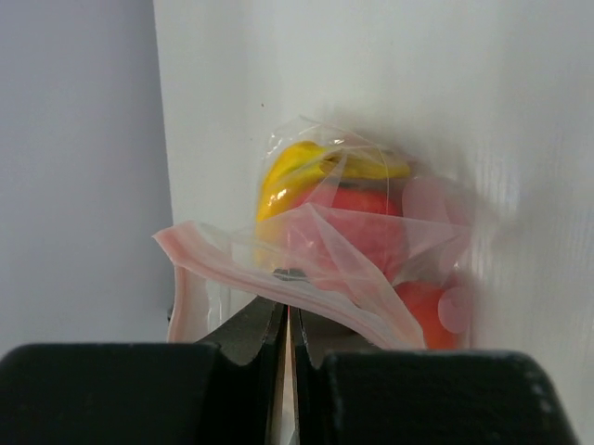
Prompt: Compared with pixel column 245, row 218, is pixel column 410, row 82 closer to the camera?
Response: yes

Prompt: Range to pixel column 182, row 44? Roughly is fine. Don't use digits.
Response: fifty centimetres

Prompt: Camera-to-pixel column 63, row 167 range? Roughly is fine. Don't use digits.
Response: fifty-eight centimetres

Prompt: When you look at this photo, can you tell me which of the two, pixel column 406, row 180 or pixel column 17, row 223, is positioned farther away from the camera that took it?
Response: pixel column 17, row 223

Prompt: What's the z-distance of pixel column 99, row 171 from the camera? Roughly is fine. Don't use digits.
Response: sixty-one centimetres

